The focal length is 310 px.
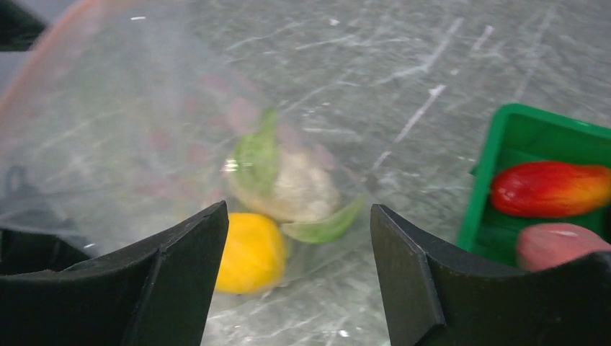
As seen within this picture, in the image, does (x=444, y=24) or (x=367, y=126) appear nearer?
(x=367, y=126)

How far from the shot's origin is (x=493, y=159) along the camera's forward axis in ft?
0.93

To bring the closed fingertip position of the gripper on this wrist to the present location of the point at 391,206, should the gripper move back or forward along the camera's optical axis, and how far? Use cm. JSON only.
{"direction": "forward", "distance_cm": 19.4}

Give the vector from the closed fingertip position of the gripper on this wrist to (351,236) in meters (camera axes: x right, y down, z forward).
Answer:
(0.049, 0.051, 0.189)

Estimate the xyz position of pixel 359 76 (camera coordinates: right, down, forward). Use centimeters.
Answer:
(6.4, -12.5, 40.8)

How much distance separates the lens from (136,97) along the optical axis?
1.470 feet

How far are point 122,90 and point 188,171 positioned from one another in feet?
0.60

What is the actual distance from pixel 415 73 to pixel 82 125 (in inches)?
18.41

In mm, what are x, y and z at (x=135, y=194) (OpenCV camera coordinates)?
(-221, 29, 392)

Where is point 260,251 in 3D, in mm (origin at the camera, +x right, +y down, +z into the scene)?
(-43, 69, 268)

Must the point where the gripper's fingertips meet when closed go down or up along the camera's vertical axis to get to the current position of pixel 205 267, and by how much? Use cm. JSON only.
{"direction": "down", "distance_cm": 1.8}

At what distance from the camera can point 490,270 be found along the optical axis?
0.07 m

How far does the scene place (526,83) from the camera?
1.223 feet

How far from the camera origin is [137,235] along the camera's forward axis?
37.2 cm

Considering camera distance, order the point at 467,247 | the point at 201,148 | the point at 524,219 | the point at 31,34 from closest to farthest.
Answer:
the point at 31,34 → the point at 467,247 → the point at 524,219 → the point at 201,148

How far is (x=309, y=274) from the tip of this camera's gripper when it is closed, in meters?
0.20

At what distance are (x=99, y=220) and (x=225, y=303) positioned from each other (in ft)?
0.65

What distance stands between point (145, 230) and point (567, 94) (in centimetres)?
52.3

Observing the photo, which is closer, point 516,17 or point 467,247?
point 467,247

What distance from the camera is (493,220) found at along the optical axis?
0.32 meters

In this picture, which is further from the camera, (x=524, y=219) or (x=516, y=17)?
(x=516, y=17)

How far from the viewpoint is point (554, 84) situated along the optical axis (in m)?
0.37

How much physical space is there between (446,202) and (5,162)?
590 mm

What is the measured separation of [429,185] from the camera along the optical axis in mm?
345

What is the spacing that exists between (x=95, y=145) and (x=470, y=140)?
0.49 meters

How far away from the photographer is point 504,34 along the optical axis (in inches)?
15.78

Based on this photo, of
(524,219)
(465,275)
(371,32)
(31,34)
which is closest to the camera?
(465,275)
